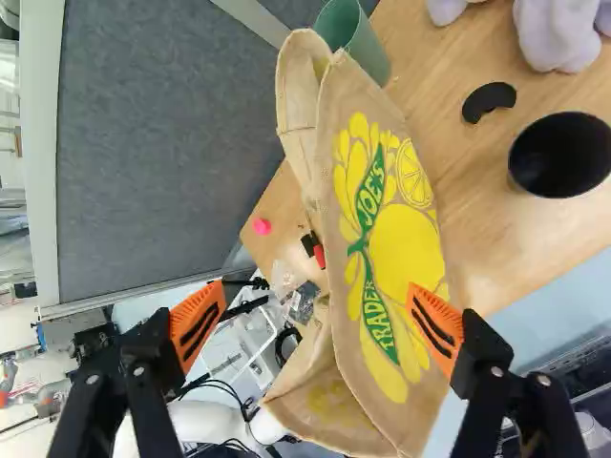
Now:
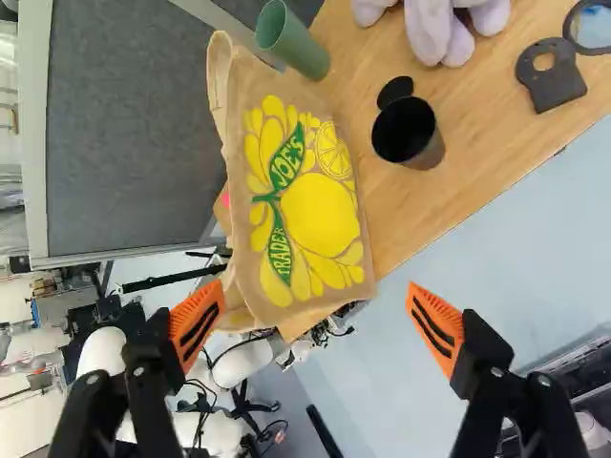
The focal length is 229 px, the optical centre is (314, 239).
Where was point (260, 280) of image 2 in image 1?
[365, 362]
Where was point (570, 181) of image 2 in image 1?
out of view
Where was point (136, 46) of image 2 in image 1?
[167, 57]
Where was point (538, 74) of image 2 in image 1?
out of view
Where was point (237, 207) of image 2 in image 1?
[333, 266]
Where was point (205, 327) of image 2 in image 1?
on the gripper
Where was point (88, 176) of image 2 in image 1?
[106, 213]
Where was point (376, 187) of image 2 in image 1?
[462, 214]
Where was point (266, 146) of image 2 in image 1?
[353, 177]
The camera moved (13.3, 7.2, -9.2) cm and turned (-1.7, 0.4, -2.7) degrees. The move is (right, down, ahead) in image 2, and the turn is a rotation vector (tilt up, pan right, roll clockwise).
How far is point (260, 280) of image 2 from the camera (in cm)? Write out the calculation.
In image 1: (365, 362)
Lens distortion: small
With the camera's turn undone = (365, 362) rotated by (1.7, -0.4, 2.7) degrees = (357, 355)
Disparity in x = 357 - 260 = 97 px
Pixels from centre = 357 - 314 = 43 px
Depth = (focal length * move right - pixels from centre * move ahead) / disparity = (229 * 13.3 - 43 * (-9.2)) / 97 = (3045.7 - (-395.6)) / 97 = 3441.3 / 97 = 35.5 cm
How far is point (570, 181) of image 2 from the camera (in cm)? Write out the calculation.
In image 1: out of view, so can't triangulate
Estimated depth: about 77.6 cm
